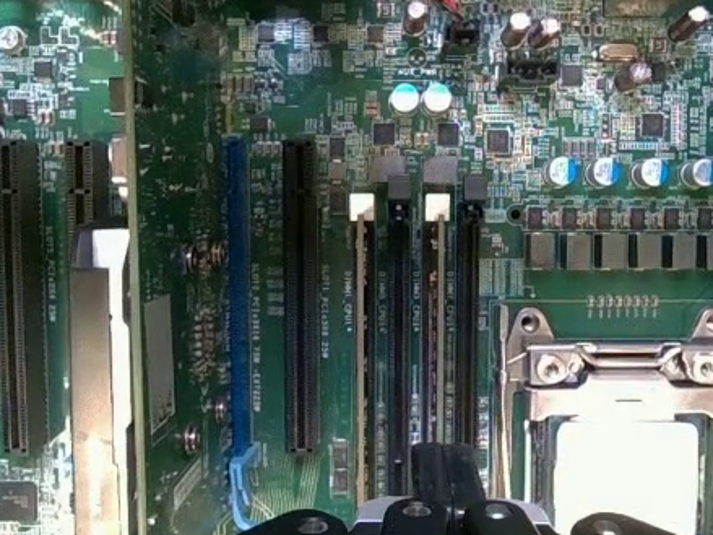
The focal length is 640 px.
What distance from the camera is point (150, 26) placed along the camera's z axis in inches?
4.93

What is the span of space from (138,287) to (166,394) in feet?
0.084

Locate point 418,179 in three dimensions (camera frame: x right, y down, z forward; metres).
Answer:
(0.018, -0.025, 0.185)

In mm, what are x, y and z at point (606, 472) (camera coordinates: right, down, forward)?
(73, 60, 182)

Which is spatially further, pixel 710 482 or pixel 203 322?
pixel 710 482

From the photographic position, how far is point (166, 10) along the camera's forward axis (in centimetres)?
13.4

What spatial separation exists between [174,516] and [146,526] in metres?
0.015

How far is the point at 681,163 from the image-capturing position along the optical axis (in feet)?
0.603

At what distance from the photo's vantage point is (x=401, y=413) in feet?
0.619

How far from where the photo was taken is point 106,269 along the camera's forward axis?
4.83 inches

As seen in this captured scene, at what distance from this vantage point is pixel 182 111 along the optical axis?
0.467 feet

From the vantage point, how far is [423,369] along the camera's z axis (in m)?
0.187

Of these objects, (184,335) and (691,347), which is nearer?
(184,335)

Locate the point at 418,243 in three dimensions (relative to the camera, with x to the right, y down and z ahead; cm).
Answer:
(1.8, -0.7, 18.6)

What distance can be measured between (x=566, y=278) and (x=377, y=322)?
57 mm

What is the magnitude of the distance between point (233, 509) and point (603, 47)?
0.559 ft

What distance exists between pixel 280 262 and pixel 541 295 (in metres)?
0.078

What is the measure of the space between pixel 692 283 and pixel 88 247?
0.164 metres

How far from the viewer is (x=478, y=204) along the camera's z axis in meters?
0.174

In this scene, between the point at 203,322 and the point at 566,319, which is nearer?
the point at 203,322

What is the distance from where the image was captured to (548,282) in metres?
0.187
